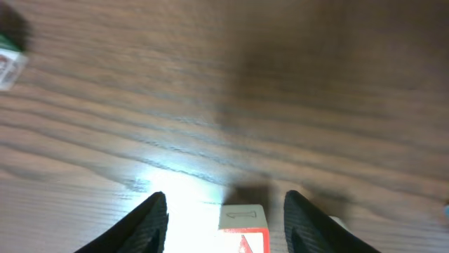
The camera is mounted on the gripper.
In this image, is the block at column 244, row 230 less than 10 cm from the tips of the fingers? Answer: yes
